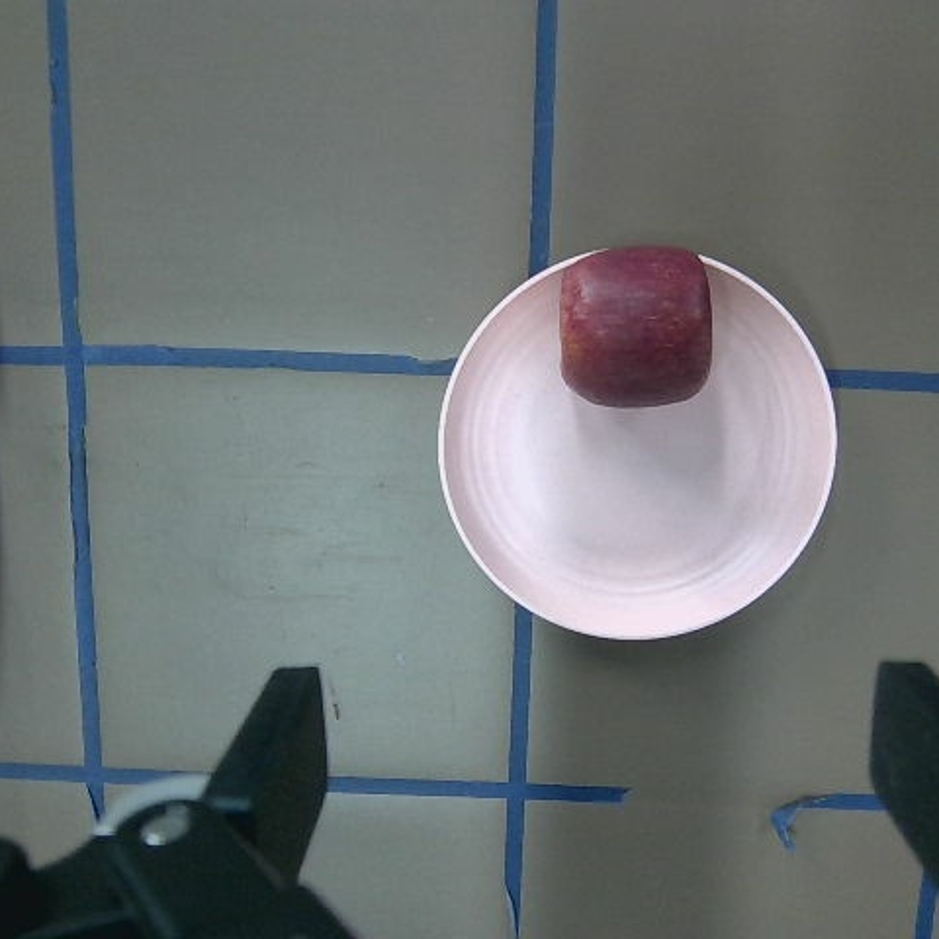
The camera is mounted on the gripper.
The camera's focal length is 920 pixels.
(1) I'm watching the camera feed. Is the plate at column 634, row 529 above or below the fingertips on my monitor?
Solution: Above.
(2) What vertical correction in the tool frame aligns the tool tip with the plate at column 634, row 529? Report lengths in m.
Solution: Down by 0.060 metres.
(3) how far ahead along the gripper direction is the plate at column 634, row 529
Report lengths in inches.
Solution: Around 12.4 inches.
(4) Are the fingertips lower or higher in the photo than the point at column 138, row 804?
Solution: Higher.
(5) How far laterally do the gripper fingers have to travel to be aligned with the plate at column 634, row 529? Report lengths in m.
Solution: Right by 0.036 metres.
